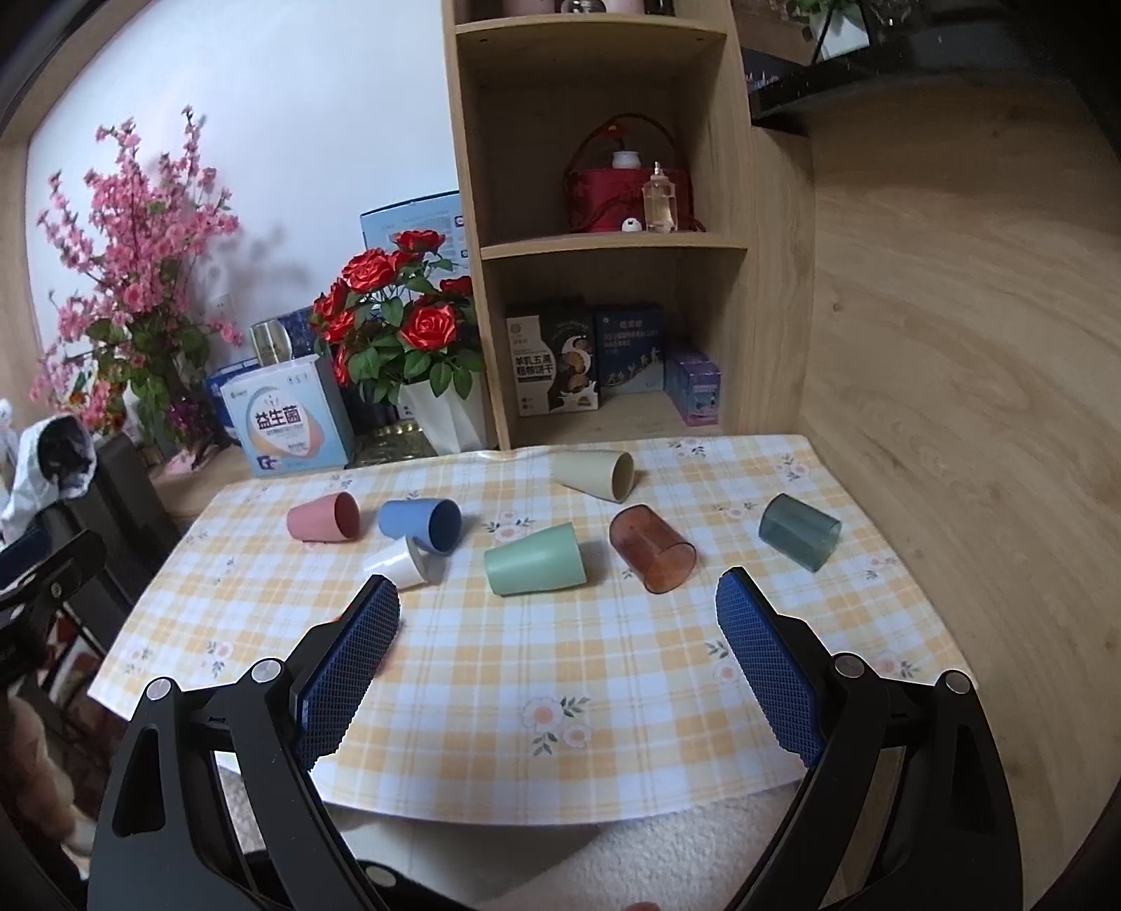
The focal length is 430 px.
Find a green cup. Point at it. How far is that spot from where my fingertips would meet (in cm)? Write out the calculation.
Where the fingertips would meet: pixel (556, 585), depth ≈ 12.9 cm
Green cup: pixel (543, 561), depth ≈ 45.3 cm
Ahead = object depth − fingertip depth = 45.3 − 12.9 = 32.4 cm
Right of the fingertips ≈ -1.2 cm
Down from the fingertips ≈ 6.5 cm
Distance = √(ahead² + right² + down²) = √(32.4² + (-1.2)² + 6.5²) = 33.1 cm
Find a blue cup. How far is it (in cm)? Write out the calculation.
Pixel: (434, 523)
Edges: (417, 543), (421, 499)
Size in pixels = √((421 − 417)² + (543 − 499)²) = 44 px
True size ≈ 5.6 cm
Distance from the camera = focal length × true size / size in pixels = 430 × 5.6 / 44 = 54.7 cm
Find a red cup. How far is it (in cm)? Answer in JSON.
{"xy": [328, 520], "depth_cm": 54.7}
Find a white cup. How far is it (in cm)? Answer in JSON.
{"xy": [399, 561], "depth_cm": 47.1}
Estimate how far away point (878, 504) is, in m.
0.488
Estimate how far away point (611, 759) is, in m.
0.305
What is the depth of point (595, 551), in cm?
53.4
